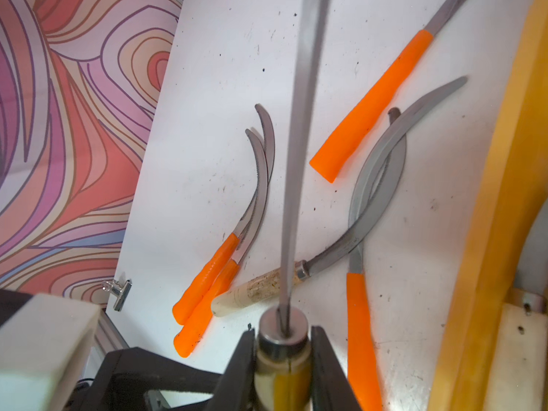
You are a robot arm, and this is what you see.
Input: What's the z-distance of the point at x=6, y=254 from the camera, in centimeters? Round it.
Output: 46 cm
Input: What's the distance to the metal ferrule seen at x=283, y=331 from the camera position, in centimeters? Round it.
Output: 8 cm
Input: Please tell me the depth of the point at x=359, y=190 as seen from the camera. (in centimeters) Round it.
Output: 23 cm
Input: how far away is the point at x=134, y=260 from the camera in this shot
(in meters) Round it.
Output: 0.51 m
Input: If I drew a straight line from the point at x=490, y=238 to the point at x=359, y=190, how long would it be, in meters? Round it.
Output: 0.12 m
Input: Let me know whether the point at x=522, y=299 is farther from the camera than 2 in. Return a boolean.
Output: true
